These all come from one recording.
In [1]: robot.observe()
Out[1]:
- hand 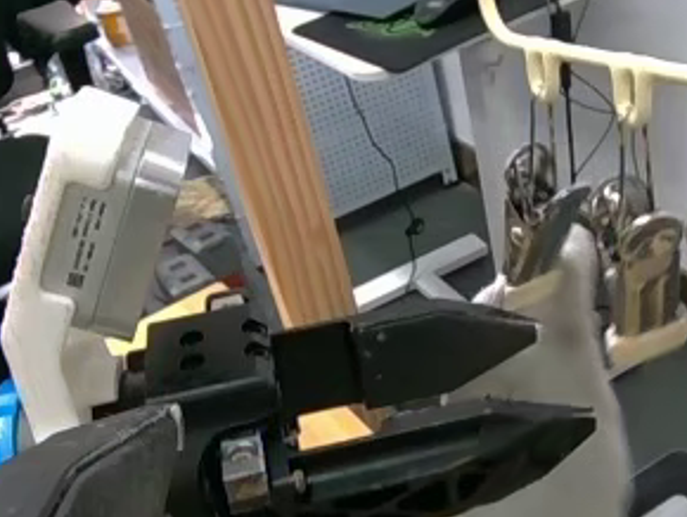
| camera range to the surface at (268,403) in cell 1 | 20.1 cm. |
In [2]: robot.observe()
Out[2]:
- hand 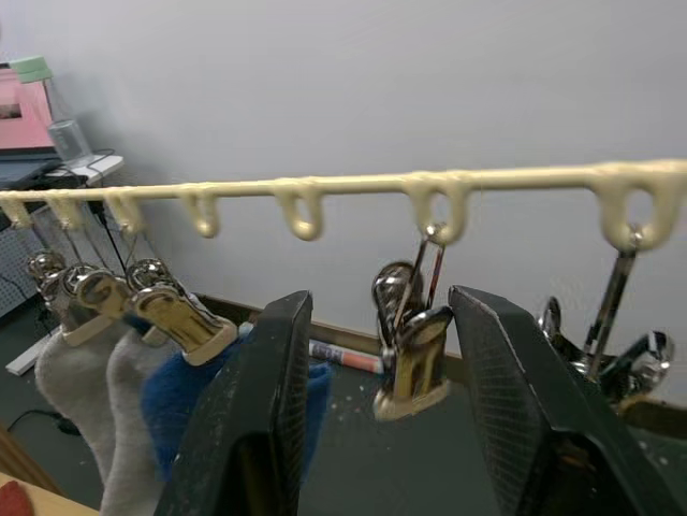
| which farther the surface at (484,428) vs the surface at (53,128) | The surface at (53,128). |
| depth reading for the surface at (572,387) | 6.3 cm. |
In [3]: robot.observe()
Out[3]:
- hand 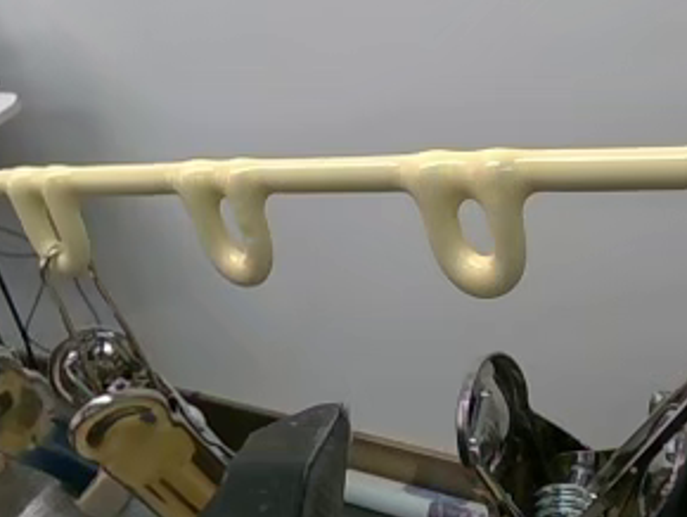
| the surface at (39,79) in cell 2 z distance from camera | 93.8 cm. |
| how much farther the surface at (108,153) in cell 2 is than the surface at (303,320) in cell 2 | 92.3 cm. |
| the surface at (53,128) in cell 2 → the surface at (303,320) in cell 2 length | 114.0 cm. |
